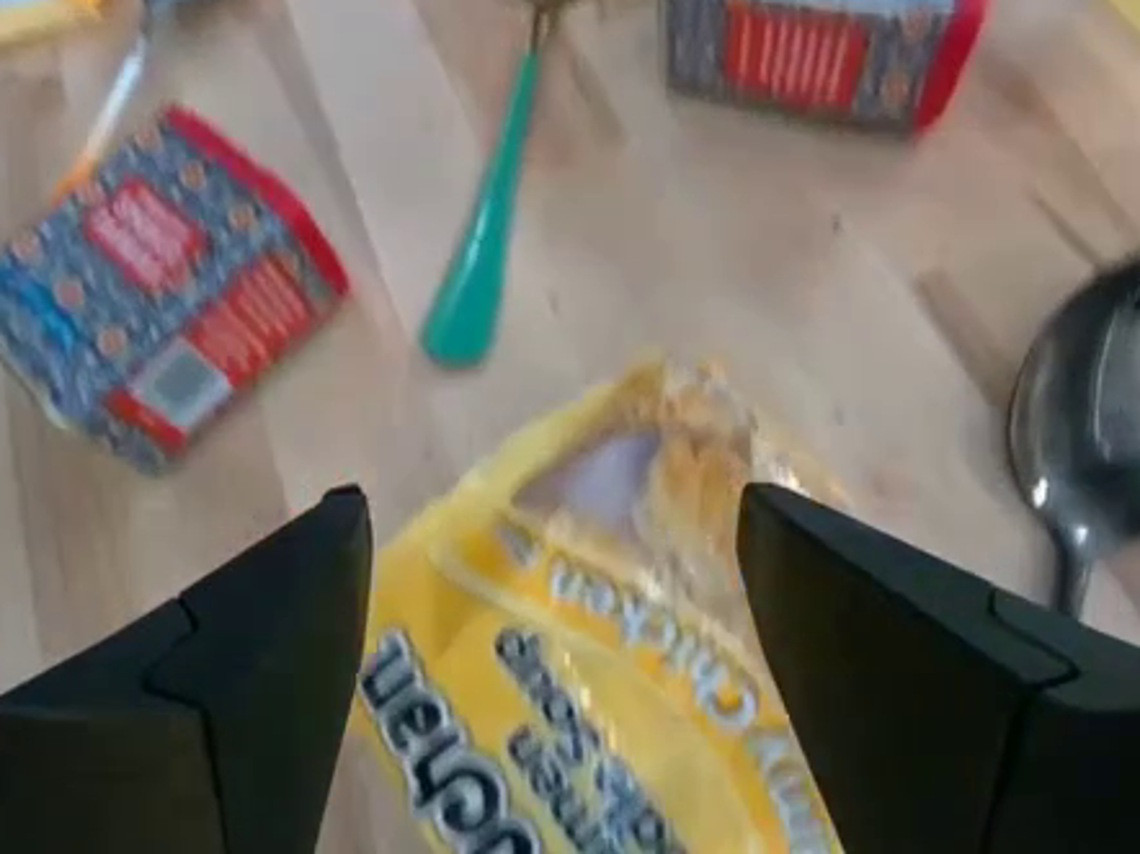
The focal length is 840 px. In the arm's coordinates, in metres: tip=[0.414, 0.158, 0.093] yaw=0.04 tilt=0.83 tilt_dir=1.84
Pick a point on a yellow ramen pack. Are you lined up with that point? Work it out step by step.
Yellow ramen pack: pixel (594, 641)
Going straight down, the gripper lands at: (625, 618)
Error right in the image ≈ -0.007 m
Error up in the image ≈ -0.004 m
Image right, in the arm's axes = (cos(yaw), sin(yaw)) = (cos(0.04), sin(0.04)) = (0.999, 0.040)
Image up, in the arm's axes = (-sin(yaw), cos(yaw)) = (-0.040, 0.999)
Move = error right × image right + error up × image up = -0.007 × (0.999, 0.040) + (-0.004) × (-0.040, 0.999) = (-0.007, -0.004) m
Goal = tip + move = (0.414, 0.158) + (-0.007, -0.004) = (0.407, 0.154) m
Distance to move = √((-0.007)² + (-0.004)²) = 0.008 m
Lined up (within 0.02 m)? 0.008 < 0.02, so yes
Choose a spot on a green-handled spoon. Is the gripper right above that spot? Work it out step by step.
Green-handled spoon: pixel (499, 189)
Going straight down, the gripper lands at: (625, 618)
Error right in the image ≈ -0.034 m
Error up in the image ≈ 0.136 m
Image right, in the arm's axes = (cos(yaw), sin(yaw)) = (cos(0.04), sin(0.04)) = (0.999, 0.040)
Image up, in the arm's axes = (-sin(yaw), cos(yaw)) = (-0.040, 0.999)
Move = error right × image right + error up × image up = -0.034 × (0.999, 0.040) + 0.136 × (-0.040, 0.999) = (-0.039, 0.135) m
Goal = tip + move = (0.414, 0.158) + (-0.039, 0.135) = (0.375, 0.293) m
Distance to move = √((-0.039)² + 0.135²) = 0.141 m
Lined up (within 0.02 m)? 0.141 ≥ 0.02, so no
